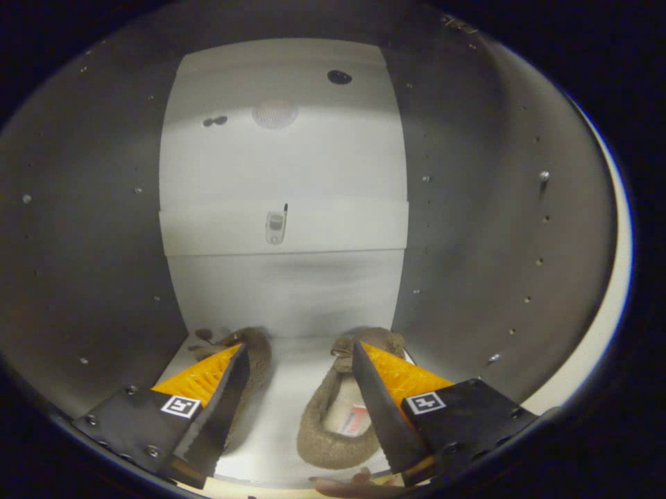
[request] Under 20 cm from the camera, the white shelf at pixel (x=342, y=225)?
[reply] No.
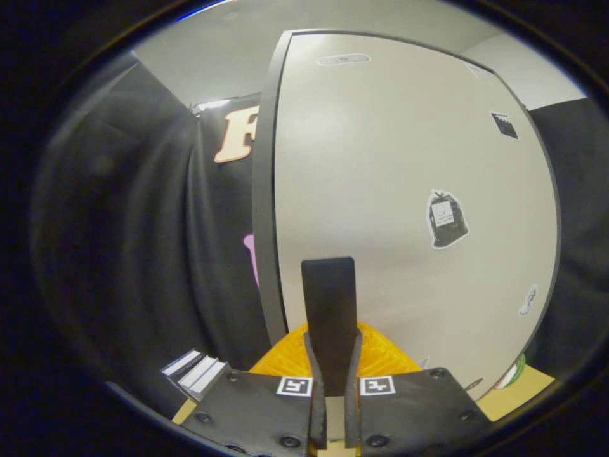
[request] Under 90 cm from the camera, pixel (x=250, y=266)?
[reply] Yes.
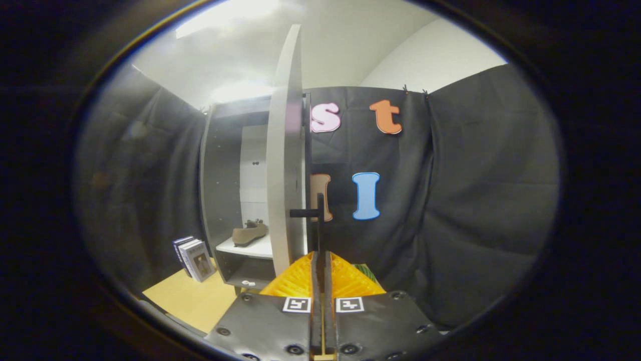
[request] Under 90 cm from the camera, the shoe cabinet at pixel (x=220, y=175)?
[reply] Yes.
